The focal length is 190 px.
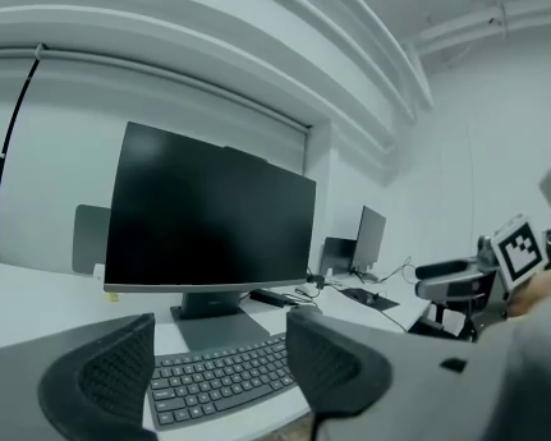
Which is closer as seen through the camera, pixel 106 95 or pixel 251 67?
pixel 106 95

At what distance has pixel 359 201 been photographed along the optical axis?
5.316 ft

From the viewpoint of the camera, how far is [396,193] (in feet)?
6.126

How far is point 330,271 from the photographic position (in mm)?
1252

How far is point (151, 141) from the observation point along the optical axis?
29.6cm

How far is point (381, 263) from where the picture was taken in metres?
1.880

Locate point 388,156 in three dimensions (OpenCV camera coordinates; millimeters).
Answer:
(1199, -649, 1948)

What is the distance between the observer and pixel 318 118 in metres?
1.290

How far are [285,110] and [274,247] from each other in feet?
3.535

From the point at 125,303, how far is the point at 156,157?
413 mm

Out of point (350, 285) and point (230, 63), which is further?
point (350, 285)

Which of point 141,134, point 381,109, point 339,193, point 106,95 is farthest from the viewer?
point 381,109

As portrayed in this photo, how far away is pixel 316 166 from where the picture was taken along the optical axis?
53.58 inches

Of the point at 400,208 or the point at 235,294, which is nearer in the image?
the point at 235,294

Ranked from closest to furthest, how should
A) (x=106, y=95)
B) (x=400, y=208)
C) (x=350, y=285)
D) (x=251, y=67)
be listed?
(x=106, y=95)
(x=251, y=67)
(x=350, y=285)
(x=400, y=208)

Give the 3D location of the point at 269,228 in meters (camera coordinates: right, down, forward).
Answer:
(-0.016, 0.020, 0.498)

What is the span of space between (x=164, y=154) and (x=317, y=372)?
0.385 metres

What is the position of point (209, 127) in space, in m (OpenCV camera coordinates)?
(-0.349, -0.527, 0.966)

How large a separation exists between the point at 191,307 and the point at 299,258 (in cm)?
33.7

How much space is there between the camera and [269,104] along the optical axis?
3.772 ft

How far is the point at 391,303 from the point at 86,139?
165.2 cm

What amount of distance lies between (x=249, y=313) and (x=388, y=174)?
199.9 centimetres

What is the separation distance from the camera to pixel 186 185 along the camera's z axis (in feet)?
1.139
